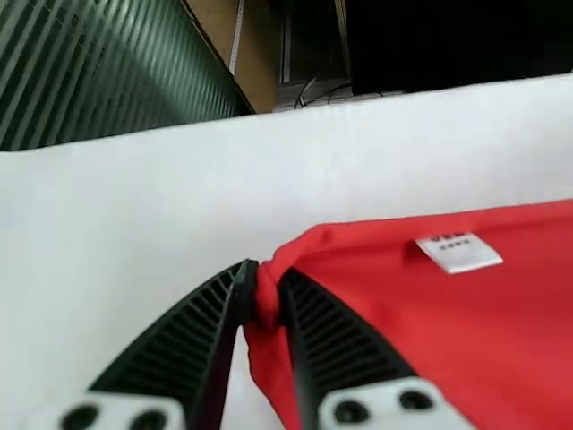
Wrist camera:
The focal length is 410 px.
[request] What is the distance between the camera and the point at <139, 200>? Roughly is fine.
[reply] 0.29 m
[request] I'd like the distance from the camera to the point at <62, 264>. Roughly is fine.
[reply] 0.29 m
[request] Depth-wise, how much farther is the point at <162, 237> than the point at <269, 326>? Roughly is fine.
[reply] 0.15 m
